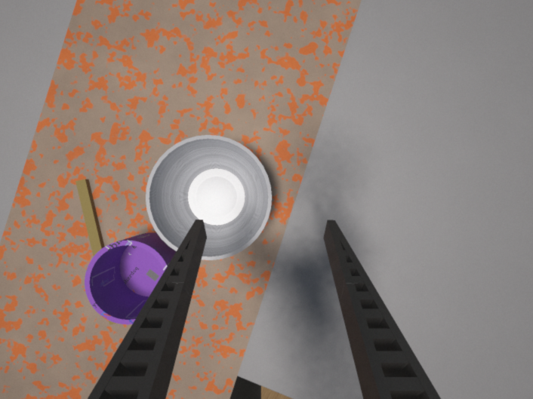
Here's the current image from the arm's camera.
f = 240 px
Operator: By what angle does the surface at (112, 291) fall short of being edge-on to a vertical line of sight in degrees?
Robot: 2
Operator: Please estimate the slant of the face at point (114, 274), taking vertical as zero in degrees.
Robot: 2
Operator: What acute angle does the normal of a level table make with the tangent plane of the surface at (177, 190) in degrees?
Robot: 44
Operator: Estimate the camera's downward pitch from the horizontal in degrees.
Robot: 87
